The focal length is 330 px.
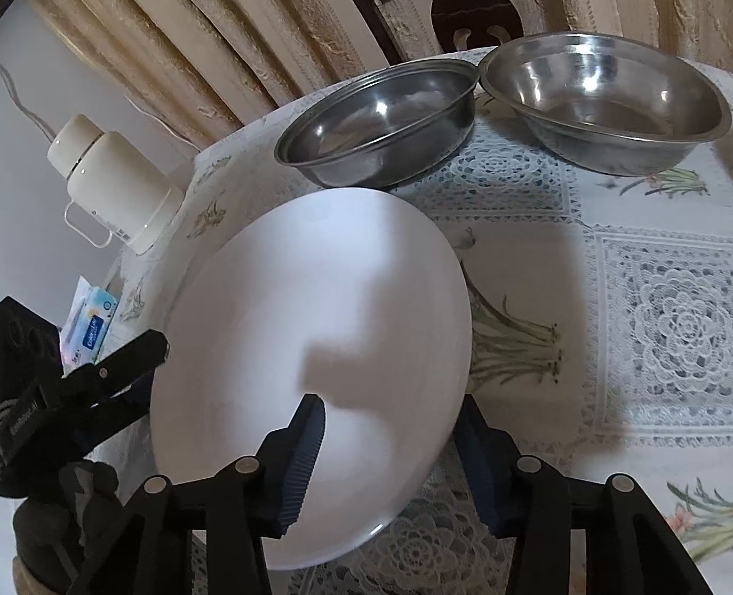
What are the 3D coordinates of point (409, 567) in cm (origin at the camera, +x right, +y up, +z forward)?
(1.5, -10.4, 9.5)

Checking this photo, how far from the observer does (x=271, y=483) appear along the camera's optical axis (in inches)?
2.78

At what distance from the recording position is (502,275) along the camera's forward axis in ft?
0.469

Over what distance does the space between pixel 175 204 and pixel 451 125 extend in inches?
16.78

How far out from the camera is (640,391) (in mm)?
89

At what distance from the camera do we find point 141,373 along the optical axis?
0.137m

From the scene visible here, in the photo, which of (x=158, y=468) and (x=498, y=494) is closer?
(x=498, y=494)

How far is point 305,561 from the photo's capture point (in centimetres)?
8.6

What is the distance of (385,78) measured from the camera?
21.5cm

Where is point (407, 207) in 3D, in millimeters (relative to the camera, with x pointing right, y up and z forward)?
(19, 43, 151)

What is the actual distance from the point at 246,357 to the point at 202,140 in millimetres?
968

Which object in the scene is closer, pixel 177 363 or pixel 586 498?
pixel 586 498

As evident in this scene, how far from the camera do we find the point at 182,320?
203 millimetres

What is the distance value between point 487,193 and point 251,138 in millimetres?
382

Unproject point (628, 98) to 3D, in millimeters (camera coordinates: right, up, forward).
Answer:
(177, 144, 141)

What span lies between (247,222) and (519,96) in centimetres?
24.2

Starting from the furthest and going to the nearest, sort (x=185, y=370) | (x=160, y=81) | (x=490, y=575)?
(x=160, y=81) > (x=185, y=370) > (x=490, y=575)

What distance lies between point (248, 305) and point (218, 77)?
721mm

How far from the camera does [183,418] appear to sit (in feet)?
0.556

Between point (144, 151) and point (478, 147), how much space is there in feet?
3.811

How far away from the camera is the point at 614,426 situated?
89mm

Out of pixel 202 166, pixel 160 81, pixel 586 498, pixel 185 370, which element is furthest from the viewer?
pixel 160 81

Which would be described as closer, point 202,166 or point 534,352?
point 534,352
